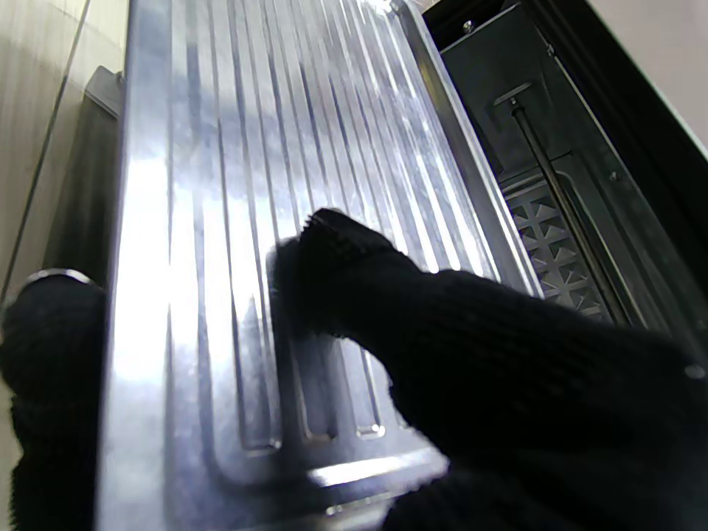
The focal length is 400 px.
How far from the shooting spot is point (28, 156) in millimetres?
139

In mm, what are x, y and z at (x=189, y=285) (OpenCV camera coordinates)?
(-33, 4, 78)

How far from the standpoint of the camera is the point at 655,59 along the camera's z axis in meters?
0.493

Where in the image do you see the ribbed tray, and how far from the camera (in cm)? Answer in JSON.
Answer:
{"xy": [189, 147], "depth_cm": 9.2}

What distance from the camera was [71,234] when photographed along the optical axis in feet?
0.470

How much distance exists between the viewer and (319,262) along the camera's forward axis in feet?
0.302

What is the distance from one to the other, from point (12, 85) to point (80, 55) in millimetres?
43

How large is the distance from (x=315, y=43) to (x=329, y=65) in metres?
0.010

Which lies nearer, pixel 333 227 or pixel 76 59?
pixel 333 227

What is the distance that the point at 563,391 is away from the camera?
53 mm

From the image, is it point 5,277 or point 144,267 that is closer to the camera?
point 144,267

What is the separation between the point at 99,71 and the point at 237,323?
14.8 centimetres

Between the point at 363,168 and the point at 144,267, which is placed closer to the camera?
the point at 144,267

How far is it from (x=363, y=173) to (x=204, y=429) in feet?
0.325

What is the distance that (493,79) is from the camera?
0.268m

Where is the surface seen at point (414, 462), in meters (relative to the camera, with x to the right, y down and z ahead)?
(0.014, 0.048, 0.100)

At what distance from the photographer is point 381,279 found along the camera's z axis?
7.4cm

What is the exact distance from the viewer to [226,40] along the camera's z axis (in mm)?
119
